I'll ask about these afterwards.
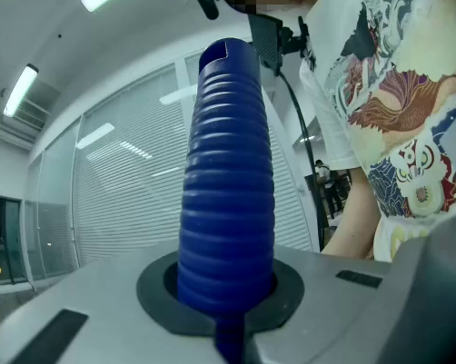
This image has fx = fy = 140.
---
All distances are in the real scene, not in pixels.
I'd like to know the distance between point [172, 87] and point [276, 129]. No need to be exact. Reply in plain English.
About 31 inches.
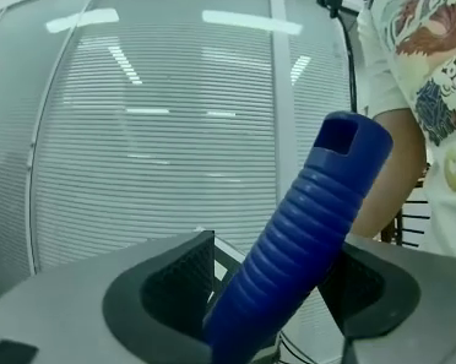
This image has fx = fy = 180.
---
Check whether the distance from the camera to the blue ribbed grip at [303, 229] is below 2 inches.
No
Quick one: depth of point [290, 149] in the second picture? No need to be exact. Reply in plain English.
That's 34 inches.
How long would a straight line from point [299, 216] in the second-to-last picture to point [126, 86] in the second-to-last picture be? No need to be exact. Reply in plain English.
Just about 66 inches.
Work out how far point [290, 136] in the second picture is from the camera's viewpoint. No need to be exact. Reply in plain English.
Depth: 34 inches.
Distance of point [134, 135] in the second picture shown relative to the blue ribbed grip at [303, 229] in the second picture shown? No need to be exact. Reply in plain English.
The distance is about 36 inches.
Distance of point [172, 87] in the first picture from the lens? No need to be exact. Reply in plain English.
Maybe 32 inches.
